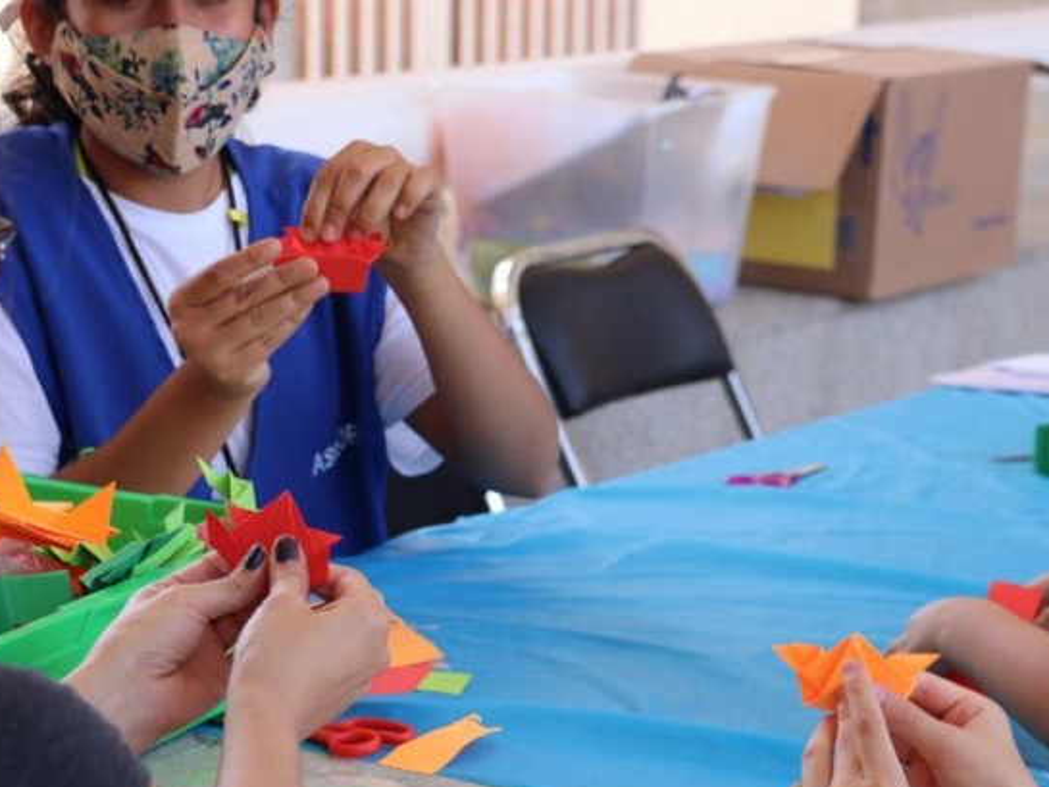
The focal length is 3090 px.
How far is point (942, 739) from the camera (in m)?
1.682
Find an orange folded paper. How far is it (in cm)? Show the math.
Position in the image: (832, 660)
Opposite edges: (790, 666), (938, 659)
Size in pixels = √((938 - 790)² + (666 - 659)²) = 148 px
Actual size ≈ 8.3 cm
Distance from the camera = focal length × actual size / size in pixels = 3090 × 8.3 / 148 = 173.3 cm
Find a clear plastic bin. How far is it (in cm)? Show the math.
Position in the image: (601, 162)
Opposite edges: (443, 154), (755, 174)
Size in pixels = √((755 - 443)² + (174 - 154)²) = 313 px
Actual size ≈ 34.5 cm
Distance from the camera = focal length × actual size / size in pixels = 3090 × 34.5 / 313 = 340.6 cm
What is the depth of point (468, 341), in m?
2.323
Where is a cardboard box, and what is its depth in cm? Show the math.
Position in the image: (876, 164)
Opposite edges: (634, 68), (1015, 195)
Size in pixels = √((1015 - 634)² + (195 - 68)²) = 402 px
Actual size ≈ 47.6 cm
Distance from the camera = focal length × actual size / size in pixels = 3090 × 47.6 / 402 = 365.9 cm
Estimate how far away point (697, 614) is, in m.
2.152
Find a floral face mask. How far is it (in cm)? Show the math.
Position in the image: (160, 89)
Opposite edges: (56, 83), (253, 97)
Size in pixels = √((253 - 56)² + (97 - 83)²) = 197 px
Actual size ≈ 14.3 cm
Distance from the camera = focal length × actual size / size in pixels = 3090 × 14.3 / 197 = 224.3 cm
